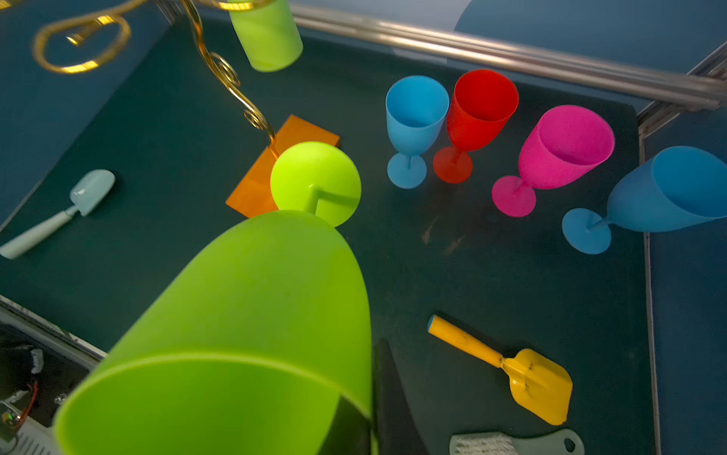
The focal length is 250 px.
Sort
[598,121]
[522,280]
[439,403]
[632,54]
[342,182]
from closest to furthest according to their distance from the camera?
[342,182] < [598,121] < [439,403] < [522,280] < [632,54]

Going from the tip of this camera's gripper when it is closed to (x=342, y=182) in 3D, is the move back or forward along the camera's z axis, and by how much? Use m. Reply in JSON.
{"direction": "forward", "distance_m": 0.075}

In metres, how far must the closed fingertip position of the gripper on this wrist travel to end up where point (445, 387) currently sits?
0.34

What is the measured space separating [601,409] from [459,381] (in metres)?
0.18

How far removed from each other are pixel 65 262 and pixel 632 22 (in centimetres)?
106.3

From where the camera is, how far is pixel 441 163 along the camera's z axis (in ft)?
1.60

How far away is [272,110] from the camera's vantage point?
1.834 ft

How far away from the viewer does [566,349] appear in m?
0.37

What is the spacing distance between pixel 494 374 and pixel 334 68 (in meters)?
0.62

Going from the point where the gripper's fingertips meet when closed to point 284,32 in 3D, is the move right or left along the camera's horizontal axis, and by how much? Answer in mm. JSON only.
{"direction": "left", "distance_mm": 107}

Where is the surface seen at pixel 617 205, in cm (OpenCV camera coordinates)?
(33.2, -0.3, 33.7)

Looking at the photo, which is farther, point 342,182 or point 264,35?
point 264,35

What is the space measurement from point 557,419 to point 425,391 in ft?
0.56

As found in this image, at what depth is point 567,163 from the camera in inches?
11.68

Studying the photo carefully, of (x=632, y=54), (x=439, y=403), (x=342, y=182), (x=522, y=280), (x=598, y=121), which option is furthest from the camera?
(x=632, y=54)

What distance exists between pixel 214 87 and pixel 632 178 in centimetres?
77.3

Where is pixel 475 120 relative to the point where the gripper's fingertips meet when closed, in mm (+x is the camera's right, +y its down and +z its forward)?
(140, -155, 230)

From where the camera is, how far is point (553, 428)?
0.34 meters

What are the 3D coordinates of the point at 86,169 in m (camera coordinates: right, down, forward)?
(-0.590, -0.076, 0.537)

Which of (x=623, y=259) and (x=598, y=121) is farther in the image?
(x=623, y=259)

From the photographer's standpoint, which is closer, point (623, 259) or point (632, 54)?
point (623, 259)

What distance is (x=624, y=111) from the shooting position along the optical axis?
1.660 feet

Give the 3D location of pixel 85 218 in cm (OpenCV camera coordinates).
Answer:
(-54.4, 2.0, 49.4)

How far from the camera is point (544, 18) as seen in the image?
45.9 cm

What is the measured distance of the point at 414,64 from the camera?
580 millimetres

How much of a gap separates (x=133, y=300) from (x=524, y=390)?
61.3 centimetres

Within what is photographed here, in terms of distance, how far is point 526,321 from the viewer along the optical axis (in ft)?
1.26
